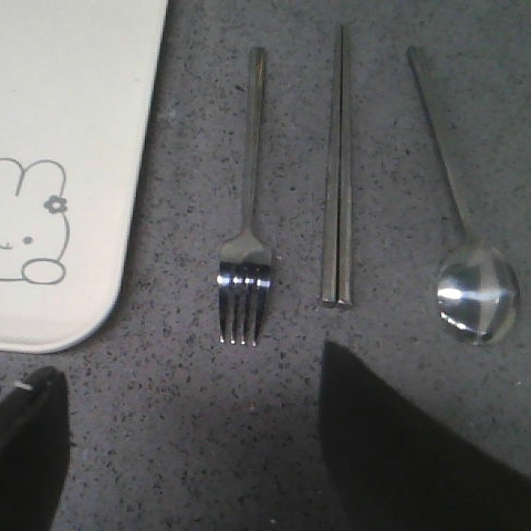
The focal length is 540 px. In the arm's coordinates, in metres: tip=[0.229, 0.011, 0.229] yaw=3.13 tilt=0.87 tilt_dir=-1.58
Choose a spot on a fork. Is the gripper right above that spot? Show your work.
Fork: at (246, 257)
Spot straight below the gripper: (202, 476)
Offset right in the image: about 0.023 m
Offset up in the image: about 0.094 m
Image right, in the arm's axes = (cos(yaw), sin(yaw)) = (cos(3.13), sin(3.13)) = (-1.000, 0.012)
Image up, in the arm's axes = (-sin(yaw), cos(yaw)) = (-0.012, -1.000)
Move = offset right * image right + offset up * image up = 0.023 * (-1.000, 0.012) + 0.094 * (-0.012, -1.000) = (-0.024, -0.094) m
Target = tip + move = (0.229, 0.011) + (-0.024, -0.094) = (0.205, -0.083) m
Distance to move = sqrt((-0.024)^2 + (-0.094)^2) = 0.097 m
Lined up (within 0.02 m)? 0.097 >= 0.02, so no
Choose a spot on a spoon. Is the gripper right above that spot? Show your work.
Spoon: at (476, 287)
Spot straight below the gripper: (202, 476)
Offset right in the image: about 0.129 m
Offset up in the image: about 0.080 m
Image right, in the arm's axes = (cos(yaw), sin(yaw)) = (cos(3.13), sin(3.13)) = (-1.000, 0.012)
Image up, in the arm's axes = (-sin(yaw), cos(yaw)) = (-0.012, -1.000)
Move = offset right * image right + offset up * image up = 0.129 * (-1.000, 0.012) + 0.080 * (-0.012, -1.000) = (-0.130, -0.078) m
Target = tip + move = (0.229, 0.011) + (-0.130, -0.078) = (0.099, -0.067) m
Distance to move = sqrt((-0.130)^2 + (-0.078)^2) = 0.152 m
Lined up (within 0.02 m)? 0.152 >= 0.02, so no
